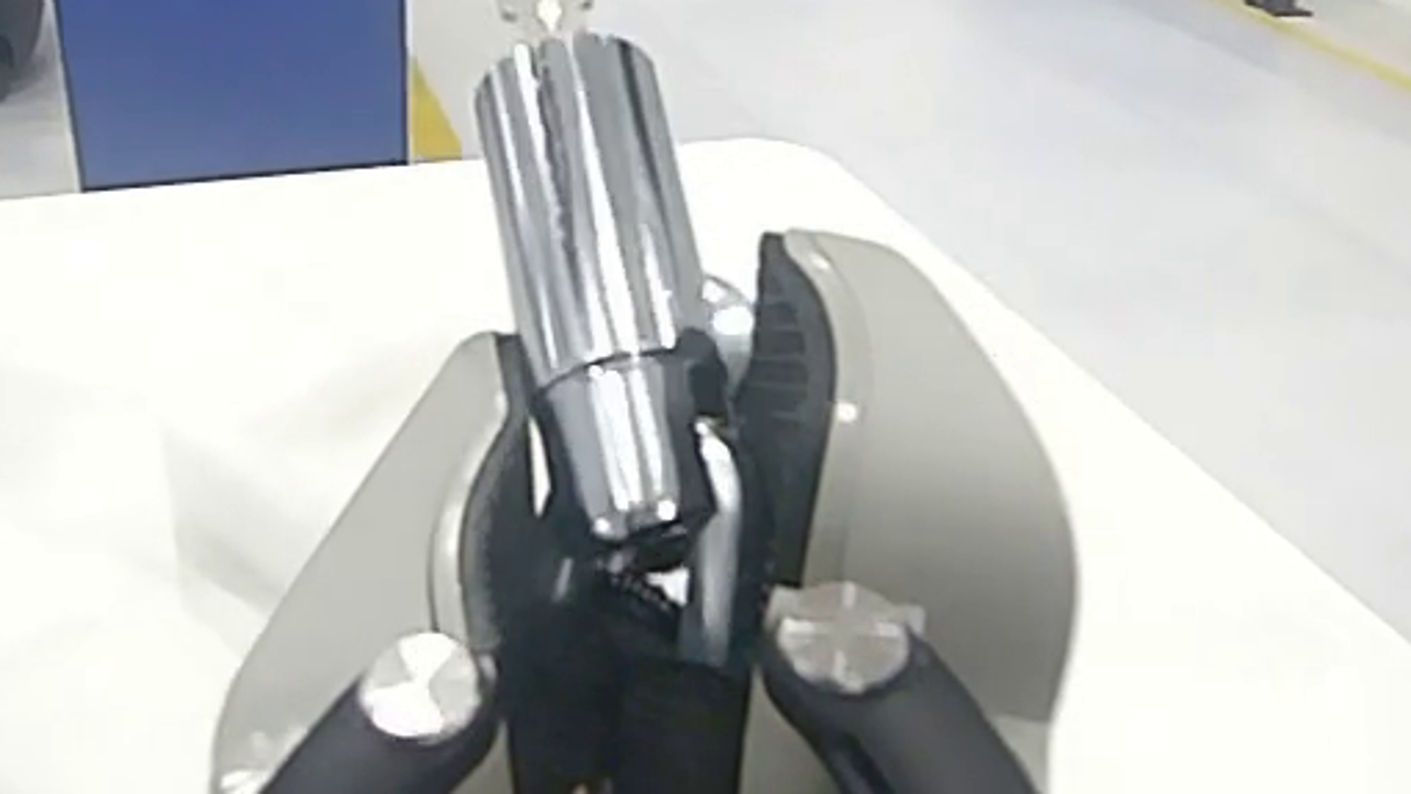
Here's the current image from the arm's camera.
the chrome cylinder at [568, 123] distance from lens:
118 mm
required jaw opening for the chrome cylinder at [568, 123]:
16 mm
